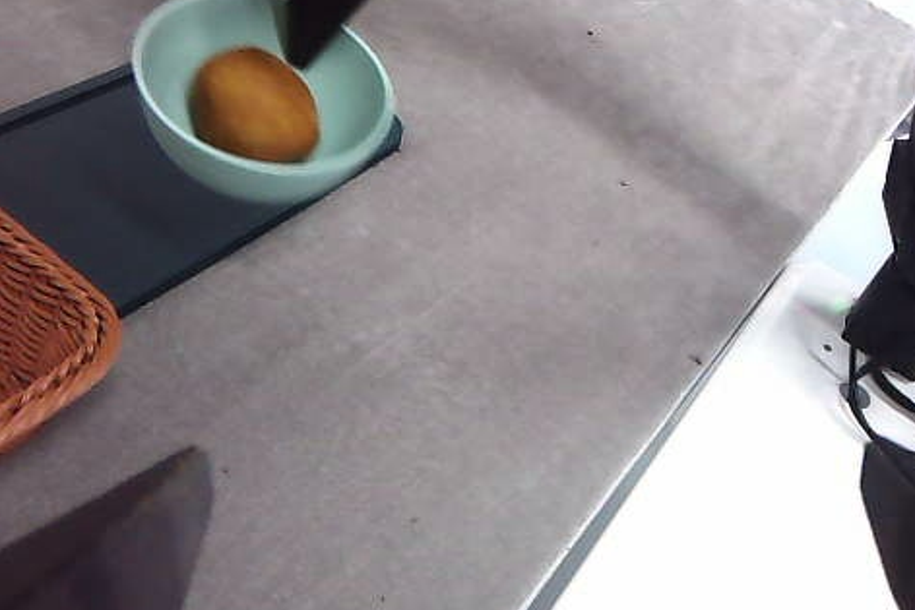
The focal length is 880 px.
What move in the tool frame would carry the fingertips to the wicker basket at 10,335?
0.248 m to the left, 0.109 m down, 0.268 m forward
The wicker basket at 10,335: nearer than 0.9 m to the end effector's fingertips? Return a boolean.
True
